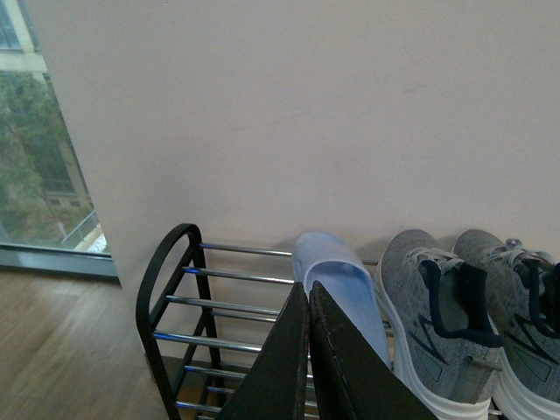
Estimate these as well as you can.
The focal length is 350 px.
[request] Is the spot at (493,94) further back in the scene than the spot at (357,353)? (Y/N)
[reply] Y
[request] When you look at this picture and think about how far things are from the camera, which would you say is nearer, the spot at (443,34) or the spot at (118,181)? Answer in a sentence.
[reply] In this photo, of the spot at (443,34) and the spot at (118,181), the one closer to the camera is the spot at (443,34).
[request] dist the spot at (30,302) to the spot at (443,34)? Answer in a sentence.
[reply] distance from the spot at (30,302) to the spot at (443,34) is roughly 176.2 cm
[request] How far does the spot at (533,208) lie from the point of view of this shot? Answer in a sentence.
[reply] The distance from the camera to the spot at (533,208) is 50.2 cm.
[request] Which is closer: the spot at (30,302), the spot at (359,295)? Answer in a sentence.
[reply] The spot at (30,302) and the spot at (359,295) differ in depth, and the closer of them is the spot at (359,295).
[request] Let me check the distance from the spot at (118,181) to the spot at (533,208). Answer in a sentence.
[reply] The segment joining the spot at (118,181) and the spot at (533,208) has a length of 63.8 cm.
